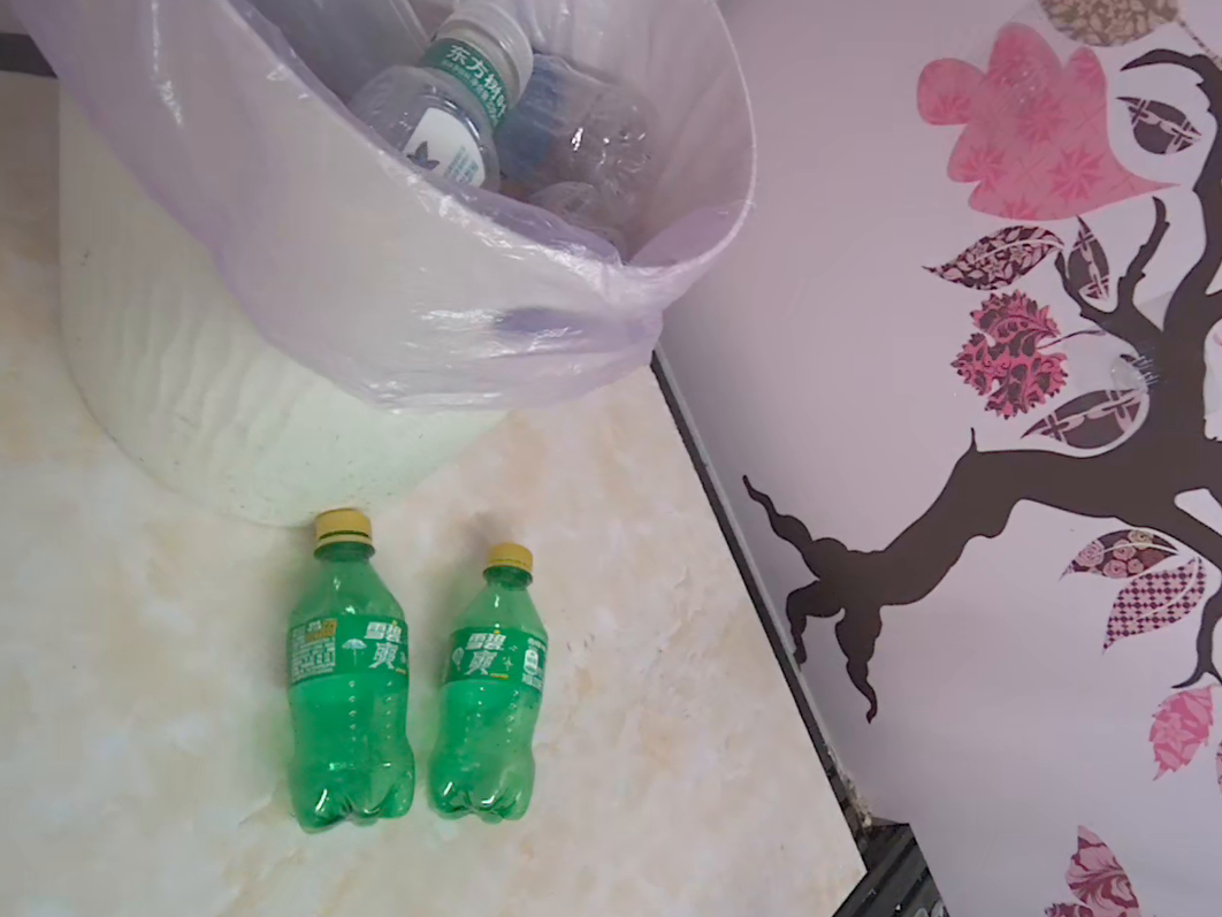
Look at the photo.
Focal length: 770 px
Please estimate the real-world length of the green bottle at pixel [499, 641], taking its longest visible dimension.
Somewhere around 16 cm.

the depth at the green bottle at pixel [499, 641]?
Somewhere near 46 cm.

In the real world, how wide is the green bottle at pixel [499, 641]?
I'd estimate 5 cm.

